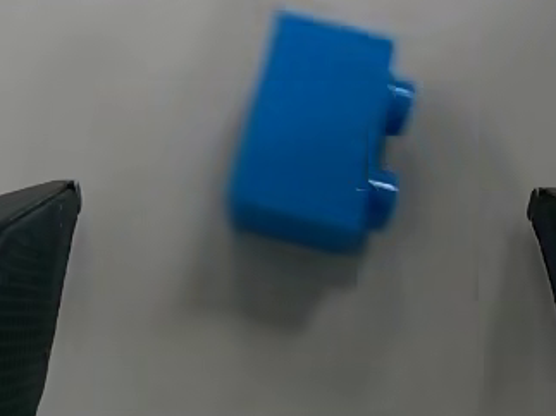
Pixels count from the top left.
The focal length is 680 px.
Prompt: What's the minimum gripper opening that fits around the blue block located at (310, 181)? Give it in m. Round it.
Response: Approximately 0.02 m

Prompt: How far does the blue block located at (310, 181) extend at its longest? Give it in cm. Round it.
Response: Approximately 4 cm

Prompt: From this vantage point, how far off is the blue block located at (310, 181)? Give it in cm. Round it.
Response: Approximately 10 cm

